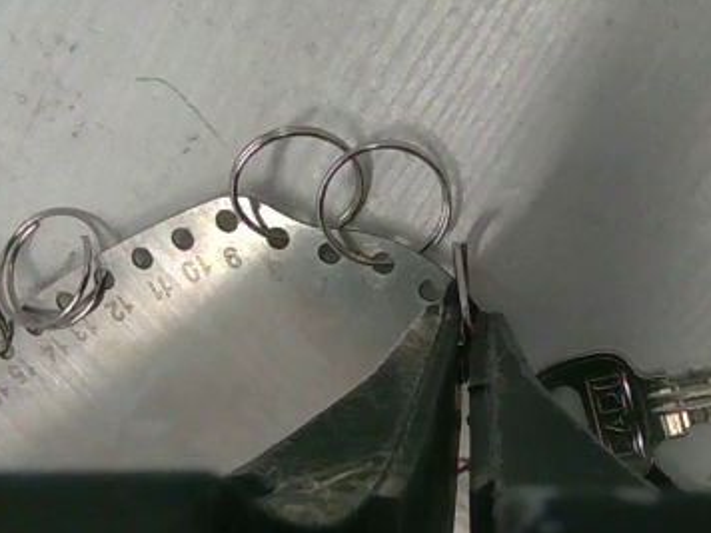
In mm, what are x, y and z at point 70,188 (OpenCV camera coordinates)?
(-53, -15, 175)

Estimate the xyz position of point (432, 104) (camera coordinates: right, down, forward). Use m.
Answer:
(0.013, -0.027, 0.146)

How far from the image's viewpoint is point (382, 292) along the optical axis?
0.519 ft

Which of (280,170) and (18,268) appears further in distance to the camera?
(18,268)

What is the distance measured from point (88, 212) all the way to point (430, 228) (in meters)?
0.067

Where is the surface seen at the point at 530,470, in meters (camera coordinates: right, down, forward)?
(0.016, 0.019, 0.080)

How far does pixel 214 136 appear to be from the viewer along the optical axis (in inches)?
6.35

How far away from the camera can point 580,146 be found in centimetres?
14.0

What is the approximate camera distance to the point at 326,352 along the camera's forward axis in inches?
6.55

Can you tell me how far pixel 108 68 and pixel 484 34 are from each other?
0.069 m

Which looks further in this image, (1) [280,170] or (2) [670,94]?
(1) [280,170]

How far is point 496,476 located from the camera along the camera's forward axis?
78 mm

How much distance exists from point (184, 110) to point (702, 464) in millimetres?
114

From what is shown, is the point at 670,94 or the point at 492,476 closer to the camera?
the point at 492,476

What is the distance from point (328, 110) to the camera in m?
0.152

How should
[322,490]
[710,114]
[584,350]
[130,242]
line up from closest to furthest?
[322,490] → [710,114] → [584,350] → [130,242]

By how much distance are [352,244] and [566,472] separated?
8.5 centimetres

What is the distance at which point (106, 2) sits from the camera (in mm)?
159

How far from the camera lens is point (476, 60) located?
0.141 metres

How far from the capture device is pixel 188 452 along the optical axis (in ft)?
0.607

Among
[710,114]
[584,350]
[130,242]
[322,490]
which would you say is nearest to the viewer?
[322,490]

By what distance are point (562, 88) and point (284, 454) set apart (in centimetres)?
8.0

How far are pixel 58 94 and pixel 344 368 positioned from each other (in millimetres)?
73
